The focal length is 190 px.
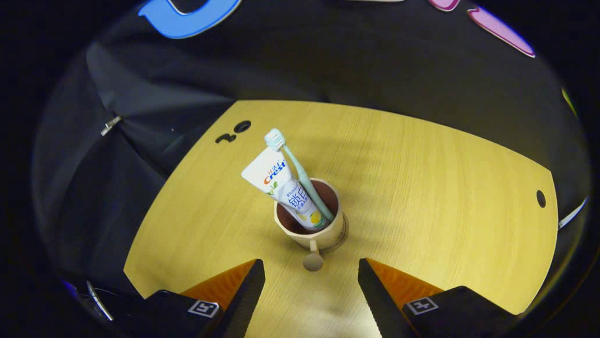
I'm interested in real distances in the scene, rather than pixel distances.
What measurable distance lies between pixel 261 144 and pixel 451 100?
44.4cm

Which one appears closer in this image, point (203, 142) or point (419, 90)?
point (419, 90)

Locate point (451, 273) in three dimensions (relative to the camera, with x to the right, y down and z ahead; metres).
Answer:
(0.234, 0.180, 0.173)

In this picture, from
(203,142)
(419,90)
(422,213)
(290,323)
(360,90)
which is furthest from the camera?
(203,142)

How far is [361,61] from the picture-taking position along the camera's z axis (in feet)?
0.930

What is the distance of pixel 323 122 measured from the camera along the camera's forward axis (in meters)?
0.439

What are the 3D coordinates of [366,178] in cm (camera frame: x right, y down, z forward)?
(11.8, 1.9, 32.1)

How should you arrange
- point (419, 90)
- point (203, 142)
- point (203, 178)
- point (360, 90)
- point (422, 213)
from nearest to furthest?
1. point (422, 213)
2. point (419, 90)
3. point (360, 90)
4. point (203, 178)
5. point (203, 142)

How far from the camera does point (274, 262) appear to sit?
26.6 cm

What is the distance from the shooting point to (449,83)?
22.5cm

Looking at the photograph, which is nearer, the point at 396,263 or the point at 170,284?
the point at 396,263

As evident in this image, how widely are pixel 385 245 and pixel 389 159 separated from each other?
183 mm

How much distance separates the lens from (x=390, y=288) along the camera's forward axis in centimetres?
8.2

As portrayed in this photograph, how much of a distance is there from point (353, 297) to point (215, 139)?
55.0cm

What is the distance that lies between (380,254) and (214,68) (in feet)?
2.015

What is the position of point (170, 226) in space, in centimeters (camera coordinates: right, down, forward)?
(-32.8, 15.6, 37.0)

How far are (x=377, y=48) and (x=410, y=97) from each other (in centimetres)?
14.5

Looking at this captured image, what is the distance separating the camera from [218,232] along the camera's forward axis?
1.066ft

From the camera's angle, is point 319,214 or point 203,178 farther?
point 203,178

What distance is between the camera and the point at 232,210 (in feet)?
1.142

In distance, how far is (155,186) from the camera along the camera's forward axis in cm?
70.1

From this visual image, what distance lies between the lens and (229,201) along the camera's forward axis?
14.31 inches

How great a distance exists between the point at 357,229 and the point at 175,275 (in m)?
0.407
